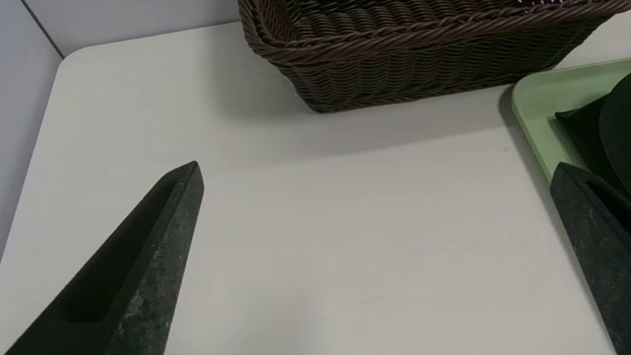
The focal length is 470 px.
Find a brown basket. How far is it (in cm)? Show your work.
Location: (473, 30)
Edge pixels: (241, 21), (603, 21)
Apparent span = 603 - 241 = 362 px
Physical span ~ 25.9 cm
Depth = focal length * physical span / apparent span = 470 * 25.9 / 362 = 33.6 cm
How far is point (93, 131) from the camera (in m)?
0.435
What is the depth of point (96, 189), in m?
0.395
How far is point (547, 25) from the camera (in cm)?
32.2
